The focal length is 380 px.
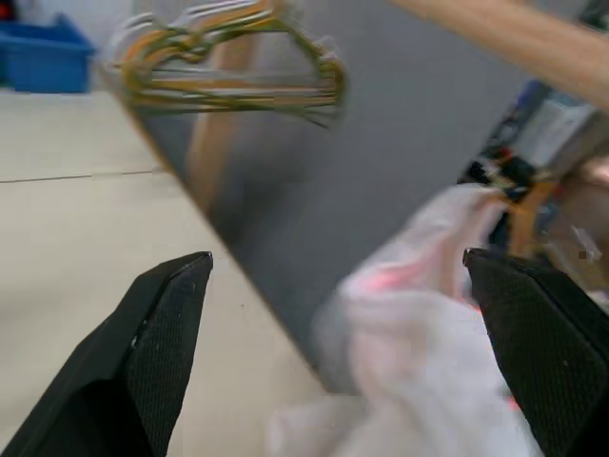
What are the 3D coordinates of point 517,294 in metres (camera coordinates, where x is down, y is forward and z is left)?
(0.014, 0.080, -0.047)

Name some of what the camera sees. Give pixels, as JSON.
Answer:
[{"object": "shorts", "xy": [427, 370]}]

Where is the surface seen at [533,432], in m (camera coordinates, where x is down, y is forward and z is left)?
(0.042, 0.077, -0.048)

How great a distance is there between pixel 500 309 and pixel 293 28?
39.6 cm

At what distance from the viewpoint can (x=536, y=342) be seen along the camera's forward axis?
0.07 m

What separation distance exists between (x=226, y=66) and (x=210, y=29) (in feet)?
0.28

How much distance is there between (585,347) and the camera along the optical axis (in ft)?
0.20

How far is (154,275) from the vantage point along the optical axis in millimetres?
80

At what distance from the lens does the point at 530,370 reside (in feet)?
0.25

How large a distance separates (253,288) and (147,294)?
0.35m

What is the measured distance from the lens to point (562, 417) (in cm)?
6.7

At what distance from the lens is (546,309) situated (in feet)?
0.23

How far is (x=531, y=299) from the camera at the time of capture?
76mm

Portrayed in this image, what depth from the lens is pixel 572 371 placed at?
0.211 feet
